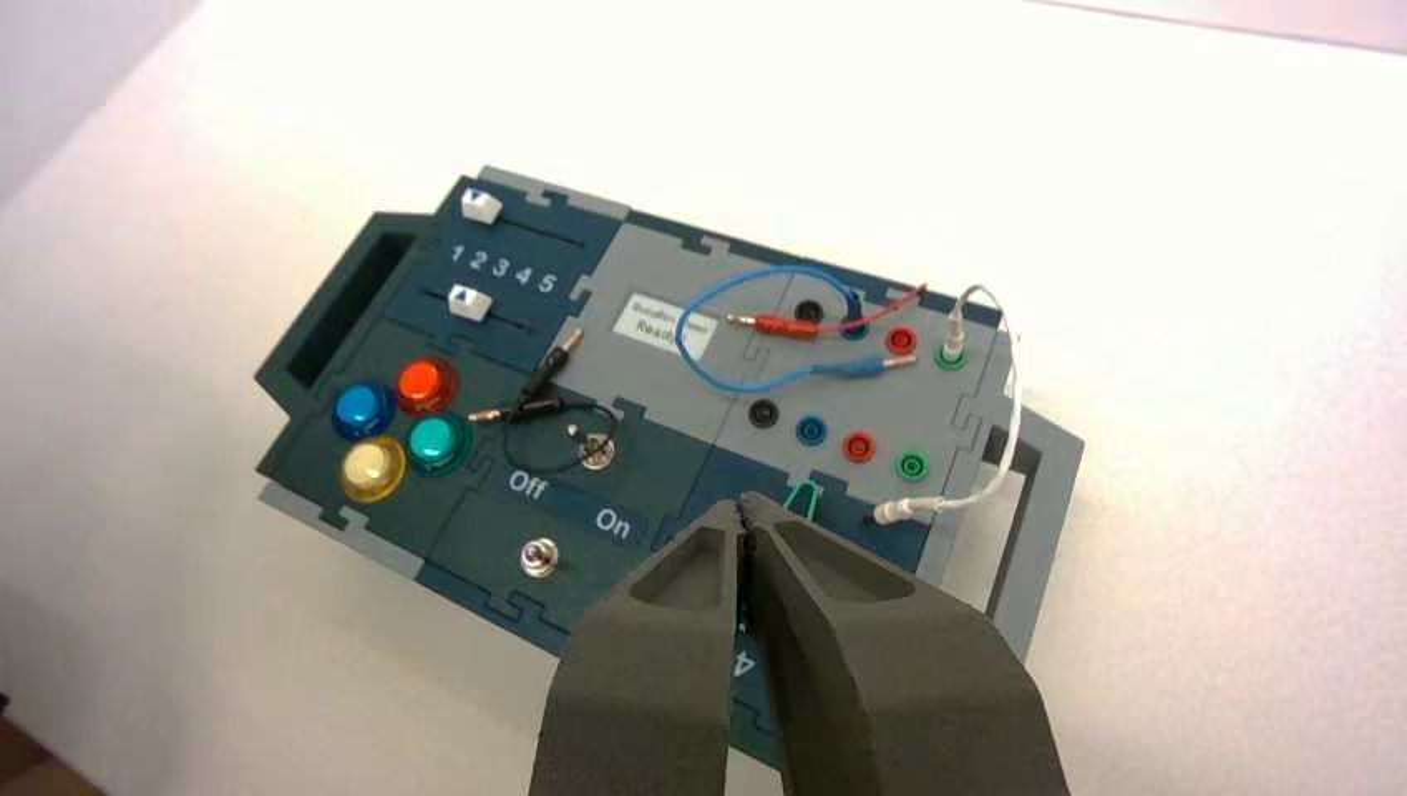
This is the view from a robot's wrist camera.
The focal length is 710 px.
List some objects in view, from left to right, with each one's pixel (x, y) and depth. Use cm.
gray electronic task board: [490, 397], 34.6 cm
blue cable: [868, 365], 31.7 cm
white cable: [905, 508], 26.3 cm

